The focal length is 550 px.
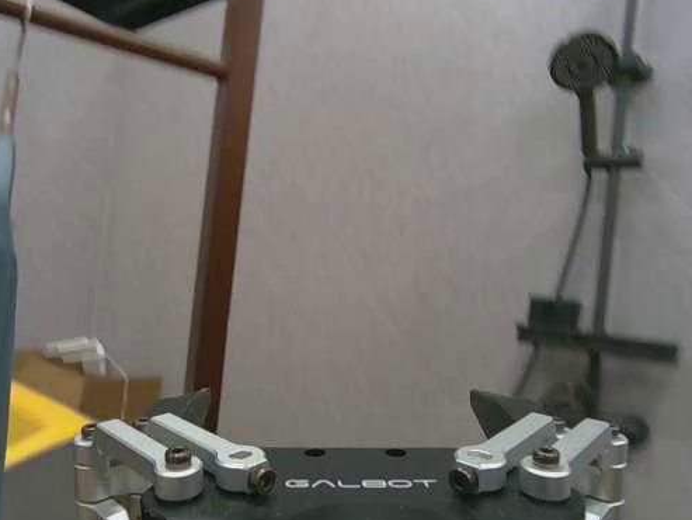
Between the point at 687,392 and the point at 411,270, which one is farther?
the point at 411,270

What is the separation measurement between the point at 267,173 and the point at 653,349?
120.4 cm

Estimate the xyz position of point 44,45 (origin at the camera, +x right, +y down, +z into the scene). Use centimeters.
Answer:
(-119.9, -85.3, 212.4)

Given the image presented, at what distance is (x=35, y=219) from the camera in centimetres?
216.1

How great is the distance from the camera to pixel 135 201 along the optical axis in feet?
7.434

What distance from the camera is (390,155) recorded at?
151.1cm

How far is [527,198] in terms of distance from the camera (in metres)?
1.282

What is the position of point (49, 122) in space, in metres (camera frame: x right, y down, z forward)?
(-1.205, -0.559, 2.173)

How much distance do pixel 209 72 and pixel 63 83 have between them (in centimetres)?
192.0

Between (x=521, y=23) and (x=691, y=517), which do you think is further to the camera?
(x=521, y=23)

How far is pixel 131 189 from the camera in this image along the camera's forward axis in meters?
2.299

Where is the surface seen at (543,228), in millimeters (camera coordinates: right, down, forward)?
(441, -70, 1253)

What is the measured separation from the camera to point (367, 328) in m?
1.491

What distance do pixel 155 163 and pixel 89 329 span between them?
80.7 cm

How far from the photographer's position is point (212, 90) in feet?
6.514

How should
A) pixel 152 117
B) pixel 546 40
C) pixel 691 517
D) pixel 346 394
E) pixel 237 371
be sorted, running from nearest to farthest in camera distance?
1. pixel 691 517
2. pixel 546 40
3. pixel 346 394
4. pixel 237 371
5. pixel 152 117

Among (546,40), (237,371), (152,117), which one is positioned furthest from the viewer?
(152,117)

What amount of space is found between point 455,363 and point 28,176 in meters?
1.812

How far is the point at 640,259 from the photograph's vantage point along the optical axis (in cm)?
113.6

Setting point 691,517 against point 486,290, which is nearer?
point 691,517

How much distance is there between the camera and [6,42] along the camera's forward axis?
6.607 feet

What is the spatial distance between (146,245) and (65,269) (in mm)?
413

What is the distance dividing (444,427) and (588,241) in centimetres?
54.3
